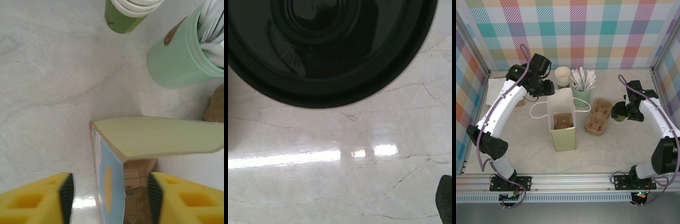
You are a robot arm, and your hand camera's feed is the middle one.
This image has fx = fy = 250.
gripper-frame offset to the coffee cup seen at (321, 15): Right: 0 cm, then up: 6 cm, then forward: 2 cm
